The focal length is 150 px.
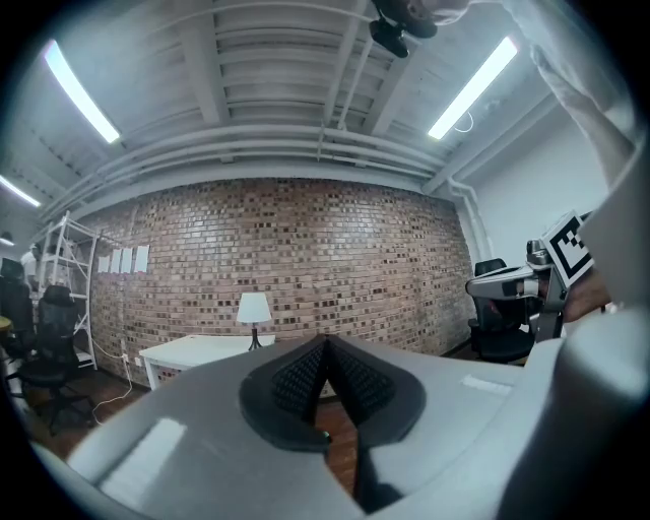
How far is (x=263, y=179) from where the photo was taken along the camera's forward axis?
154.2 centimetres

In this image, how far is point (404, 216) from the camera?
6.015ft

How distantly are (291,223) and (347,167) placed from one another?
112.4 cm

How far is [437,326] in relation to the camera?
1.572 meters

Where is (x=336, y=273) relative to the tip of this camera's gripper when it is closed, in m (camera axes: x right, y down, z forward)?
(0.108, 0.082, 1.350)

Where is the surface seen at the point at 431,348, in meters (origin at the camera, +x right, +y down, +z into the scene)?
(1.292, 1.085, 1.486)

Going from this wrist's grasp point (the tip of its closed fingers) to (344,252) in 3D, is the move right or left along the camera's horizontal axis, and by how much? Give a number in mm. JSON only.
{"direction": "right", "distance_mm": 196}

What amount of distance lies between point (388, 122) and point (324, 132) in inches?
27.98

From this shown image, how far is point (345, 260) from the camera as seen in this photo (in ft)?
4.956

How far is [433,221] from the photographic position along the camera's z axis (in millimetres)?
1954

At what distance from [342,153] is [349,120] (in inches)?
17.80

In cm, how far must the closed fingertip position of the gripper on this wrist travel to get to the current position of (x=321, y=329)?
133.1

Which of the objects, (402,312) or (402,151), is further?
(402,151)

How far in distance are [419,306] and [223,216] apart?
2.345 metres

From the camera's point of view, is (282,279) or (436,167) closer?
(282,279)

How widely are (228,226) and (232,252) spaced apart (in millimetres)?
270

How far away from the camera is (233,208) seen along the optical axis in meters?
1.393

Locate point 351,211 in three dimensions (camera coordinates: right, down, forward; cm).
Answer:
(30.8, -54.0, 166.8)

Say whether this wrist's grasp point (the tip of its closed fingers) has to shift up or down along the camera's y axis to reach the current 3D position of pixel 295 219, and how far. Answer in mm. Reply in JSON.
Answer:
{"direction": "up", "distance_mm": 454}

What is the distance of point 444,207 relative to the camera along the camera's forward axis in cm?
212.4

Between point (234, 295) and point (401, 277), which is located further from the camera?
point (401, 277)

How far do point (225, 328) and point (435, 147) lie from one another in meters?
3.503

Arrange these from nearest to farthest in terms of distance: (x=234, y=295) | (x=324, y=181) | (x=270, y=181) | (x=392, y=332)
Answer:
(x=234, y=295) → (x=392, y=332) → (x=270, y=181) → (x=324, y=181)

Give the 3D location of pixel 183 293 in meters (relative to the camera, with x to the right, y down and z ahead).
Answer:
(-1.310, 0.311, 1.110)

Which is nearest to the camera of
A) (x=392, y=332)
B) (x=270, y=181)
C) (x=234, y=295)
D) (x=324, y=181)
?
(x=234, y=295)

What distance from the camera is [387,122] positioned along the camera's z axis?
1228mm

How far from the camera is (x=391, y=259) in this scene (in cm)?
163.2
